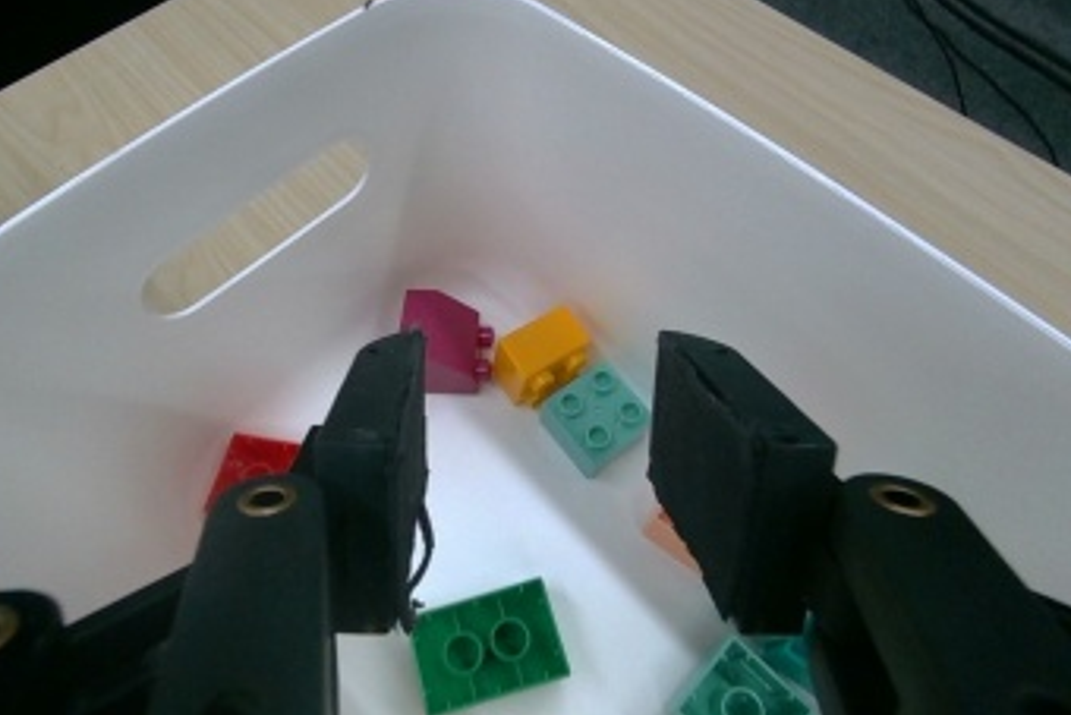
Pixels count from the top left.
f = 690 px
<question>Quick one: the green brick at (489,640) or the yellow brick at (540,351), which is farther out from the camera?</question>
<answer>It's the yellow brick.</answer>
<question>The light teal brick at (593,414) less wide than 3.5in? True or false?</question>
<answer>True.</answer>
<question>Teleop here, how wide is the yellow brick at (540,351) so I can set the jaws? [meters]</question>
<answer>About 0.027m, judging by the image.</answer>
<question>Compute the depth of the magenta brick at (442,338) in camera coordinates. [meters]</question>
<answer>Close to 0.265m.</answer>
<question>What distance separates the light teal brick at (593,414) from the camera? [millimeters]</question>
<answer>About 267mm from the camera.</answer>
